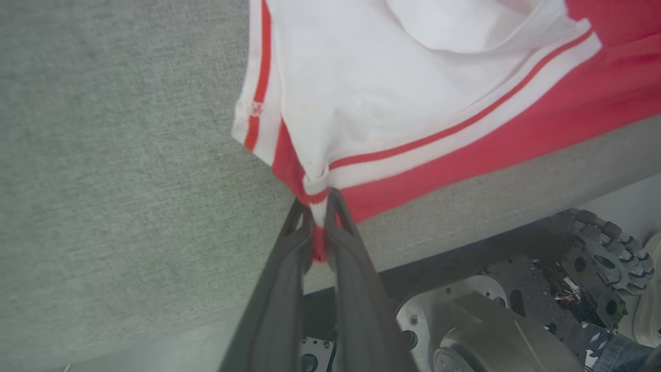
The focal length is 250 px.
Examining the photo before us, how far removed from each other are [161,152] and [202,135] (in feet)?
0.065

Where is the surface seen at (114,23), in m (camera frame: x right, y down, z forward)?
(-0.085, -0.060, 0.096)

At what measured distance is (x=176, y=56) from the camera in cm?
10.2

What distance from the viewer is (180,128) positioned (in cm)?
11.0

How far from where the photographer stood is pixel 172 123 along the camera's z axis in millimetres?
109

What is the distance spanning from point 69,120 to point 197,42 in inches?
2.40

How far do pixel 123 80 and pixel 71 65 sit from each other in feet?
0.066

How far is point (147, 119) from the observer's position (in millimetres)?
106

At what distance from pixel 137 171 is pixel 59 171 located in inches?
1.23

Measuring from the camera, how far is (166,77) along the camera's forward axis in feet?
0.337

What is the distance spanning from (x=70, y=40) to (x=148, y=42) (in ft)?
0.100

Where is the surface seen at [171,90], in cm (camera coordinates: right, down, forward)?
(-6.7, -3.6, 10.5)

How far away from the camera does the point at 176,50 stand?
0.101 meters

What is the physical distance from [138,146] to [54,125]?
0.104ft

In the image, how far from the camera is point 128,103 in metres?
0.102

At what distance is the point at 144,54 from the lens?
0.099m

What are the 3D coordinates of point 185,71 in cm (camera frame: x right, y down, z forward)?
(-6.0, -4.3, 10.4)

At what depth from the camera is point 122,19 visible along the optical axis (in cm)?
9.6
